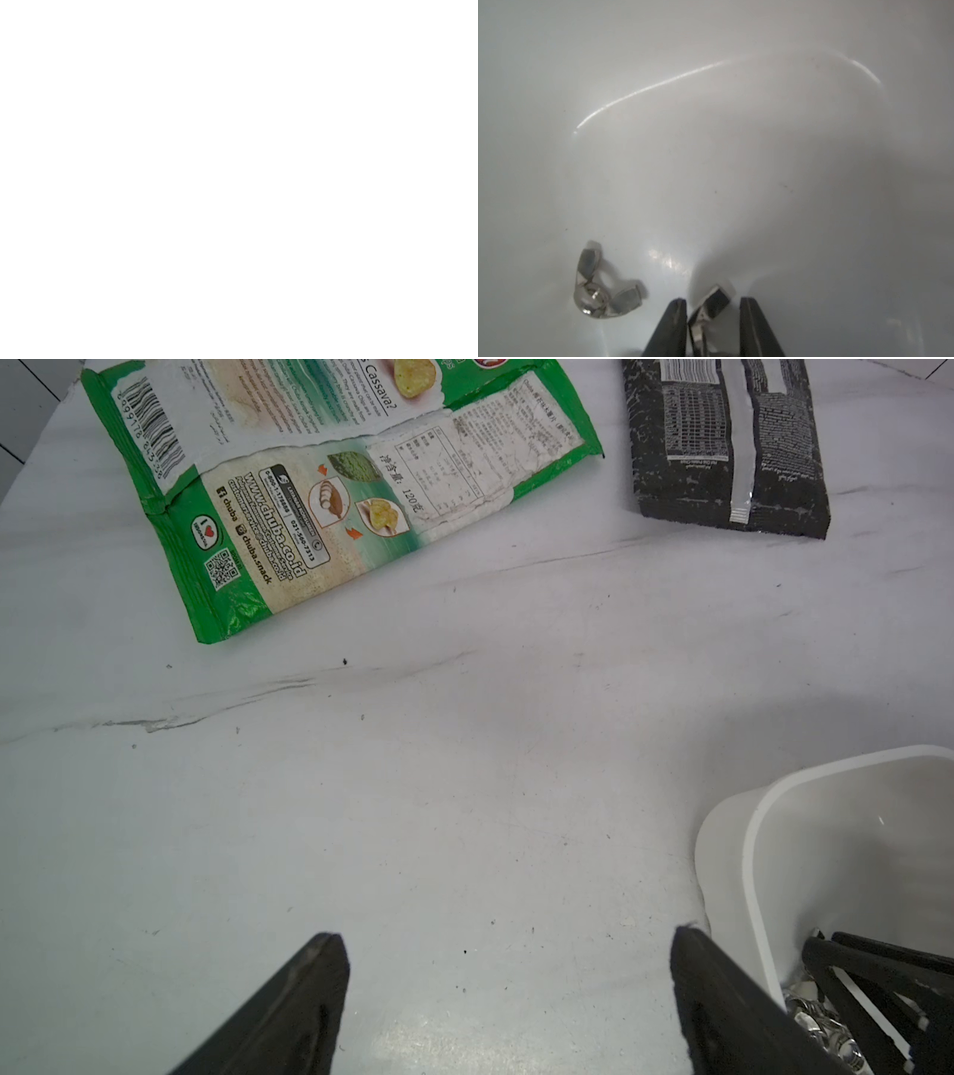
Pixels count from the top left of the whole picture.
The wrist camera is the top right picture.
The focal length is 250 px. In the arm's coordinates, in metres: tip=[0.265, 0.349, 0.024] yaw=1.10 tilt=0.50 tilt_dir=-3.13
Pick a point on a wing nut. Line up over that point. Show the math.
Wing nut: pixel (709, 314)
Going straight down, the gripper lands at: (718, 310)
Offset right in the picture ≈ -0.003 m
Offset up in the picture ≈ 0.000 m
Picture right, in the arm's axes = (cos(yaw), sin(yaw)) = (cos(1.10), sin(1.10)) = (0.454, 0.891)
Picture up, in the arm's axes = (-sin(yaw), cos(yaw)) = (-0.891, 0.454)
Move = offset right × picture right + offset up × picture up = -0.003 × (0.454, 0.891) + 0.000 × (-0.891, 0.454) = (-0.001, -0.003) m
New position = tip + move = (0.265, 0.349) + (-0.001, -0.003) = (0.264, 0.346) m
Distance to move = √((-0.001)² + (-0.003)²) = 0.003 m
Lined up to begin with (within 0.02 m)? 0.003 < 0.02, so yes
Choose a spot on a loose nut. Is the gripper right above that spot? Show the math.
Loose nut: pixel (601, 291)
Going straight down, the gripper lands at: (718, 310)
Offset right in the picture ≈ -0.055 m
Offset up in the picture ≈ -0.001 m
Picture right, in the arm's axes = (cos(yaw), sin(yaw)) = (cos(1.10), sin(1.10)) = (0.454, 0.891)
Picture up, in the arm's axes = (-sin(yaw), cos(yaw)) = (-0.891, 0.454)
Move = offset right × picture right + offset up × picture up = -0.055 × (0.454, 0.891) + (-0.001) × (-0.891, 0.454) = (-0.024, -0.049) m
New position = tip + move = (0.265, 0.349) + (-0.024, -0.049) = (0.241, 0.300) m
Distance to move = √((-0.024)² + (-0.049)²) = 0.055 m
Lined up (within 0.02 m)? 0.055 ≥ 0.02, so no
